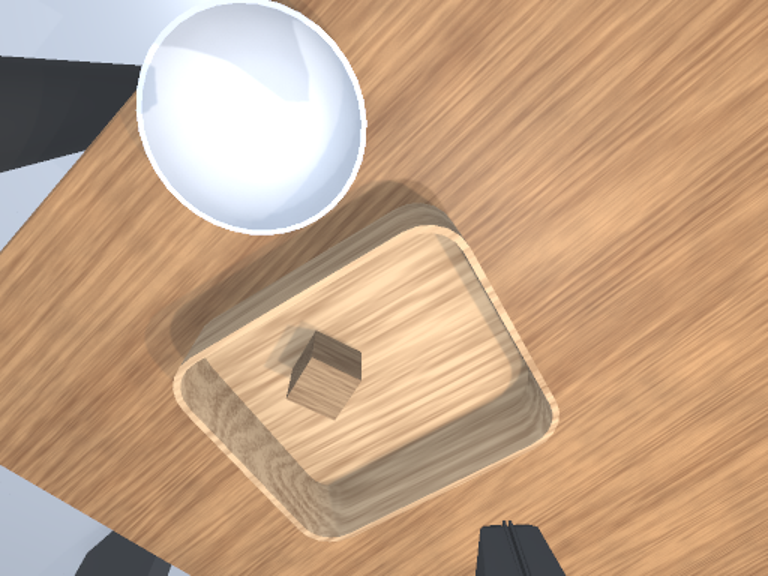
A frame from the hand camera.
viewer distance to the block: 343 mm
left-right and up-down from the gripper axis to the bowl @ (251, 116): Left 102 mm, then up 75 mm
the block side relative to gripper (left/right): Left
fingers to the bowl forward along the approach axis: 254 mm
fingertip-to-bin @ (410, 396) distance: 298 mm
